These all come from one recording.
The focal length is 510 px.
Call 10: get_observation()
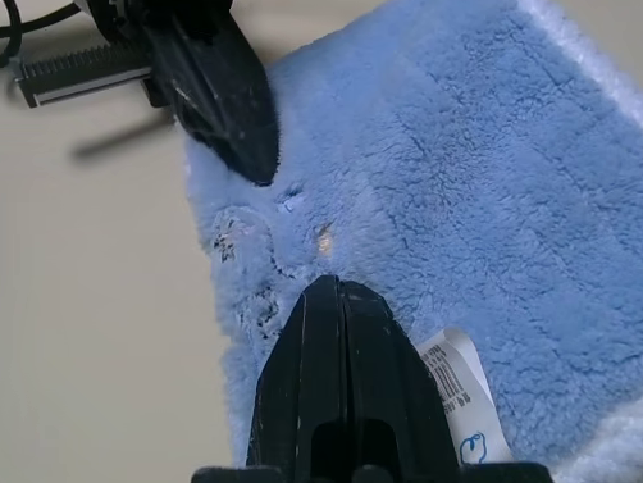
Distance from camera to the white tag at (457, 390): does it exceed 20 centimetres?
No
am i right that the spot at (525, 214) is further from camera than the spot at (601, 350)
Yes
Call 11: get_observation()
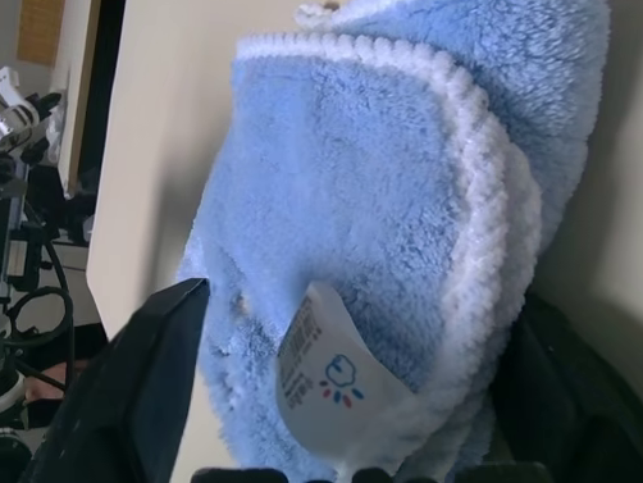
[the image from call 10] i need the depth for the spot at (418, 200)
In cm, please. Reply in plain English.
I'd estimate 14.1 centimetres.
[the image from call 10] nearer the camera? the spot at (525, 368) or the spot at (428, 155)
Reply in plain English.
The spot at (525, 368) is nearer the lens.
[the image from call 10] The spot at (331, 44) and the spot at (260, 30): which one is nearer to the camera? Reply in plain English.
The spot at (331, 44) is closer to the camera.
